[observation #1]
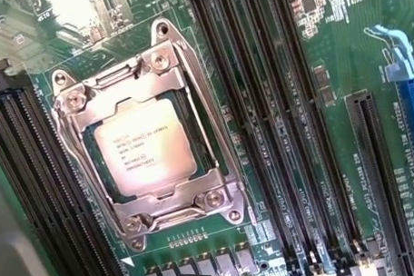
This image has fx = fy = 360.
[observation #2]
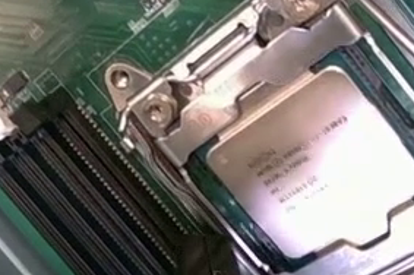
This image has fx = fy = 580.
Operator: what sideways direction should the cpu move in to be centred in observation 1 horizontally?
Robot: right
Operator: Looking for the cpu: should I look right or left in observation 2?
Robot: right
